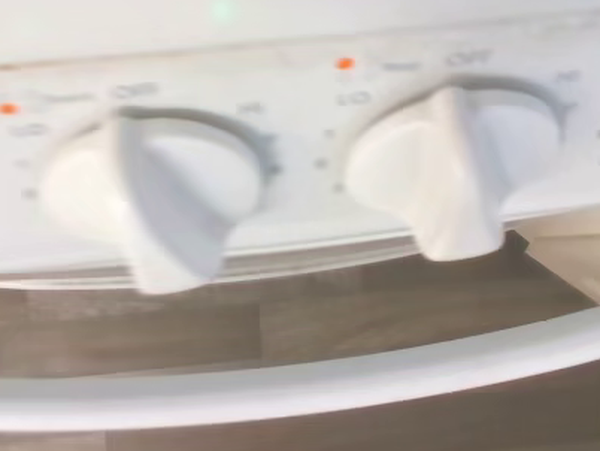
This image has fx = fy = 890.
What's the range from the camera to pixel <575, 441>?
112.7 cm
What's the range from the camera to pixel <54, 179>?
19.5 cm
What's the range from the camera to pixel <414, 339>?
110.6 cm
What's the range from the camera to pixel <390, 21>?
17.3 cm
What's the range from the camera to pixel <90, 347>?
107.4 cm
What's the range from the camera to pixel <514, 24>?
18.1 cm
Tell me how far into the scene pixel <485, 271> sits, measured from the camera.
111.7 cm
